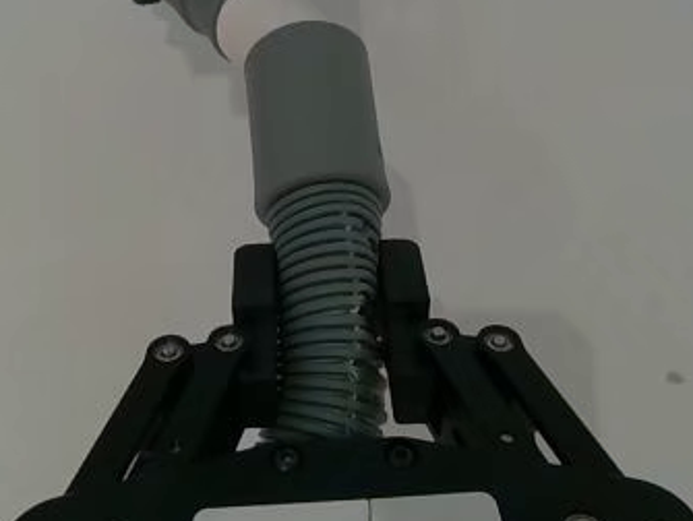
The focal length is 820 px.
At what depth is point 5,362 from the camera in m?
0.251

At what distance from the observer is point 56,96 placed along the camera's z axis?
1.015ft

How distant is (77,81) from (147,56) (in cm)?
3.0

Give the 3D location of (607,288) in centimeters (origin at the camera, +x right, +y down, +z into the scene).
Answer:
(9.9, 1.0, 31.9)

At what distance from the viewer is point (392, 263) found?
6.38 inches

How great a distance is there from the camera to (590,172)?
346 millimetres

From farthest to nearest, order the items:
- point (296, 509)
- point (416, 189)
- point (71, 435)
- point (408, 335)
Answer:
point (416, 189) > point (71, 435) > point (408, 335) > point (296, 509)

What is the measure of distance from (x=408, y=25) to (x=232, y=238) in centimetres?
15.9

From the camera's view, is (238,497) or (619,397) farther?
(619,397)

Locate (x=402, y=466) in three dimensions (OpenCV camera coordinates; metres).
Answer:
(0.008, 0.030, 0.121)

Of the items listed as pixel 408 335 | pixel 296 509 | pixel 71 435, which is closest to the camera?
pixel 296 509

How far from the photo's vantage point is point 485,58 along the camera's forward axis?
372mm

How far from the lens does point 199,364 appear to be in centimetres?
14.6

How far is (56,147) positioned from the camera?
296 mm

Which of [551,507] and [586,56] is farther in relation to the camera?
[586,56]

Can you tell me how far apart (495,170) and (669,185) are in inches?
2.86

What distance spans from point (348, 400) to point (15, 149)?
20.1 centimetres

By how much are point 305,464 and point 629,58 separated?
318 mm

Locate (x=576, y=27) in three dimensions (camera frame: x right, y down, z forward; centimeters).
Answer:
(11.0, -11.2, 38.7)

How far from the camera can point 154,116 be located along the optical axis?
0.308 metres

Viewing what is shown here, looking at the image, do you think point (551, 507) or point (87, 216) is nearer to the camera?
point (551, 507)

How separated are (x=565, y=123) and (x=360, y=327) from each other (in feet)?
0.764

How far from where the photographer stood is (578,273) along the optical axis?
32.1cm
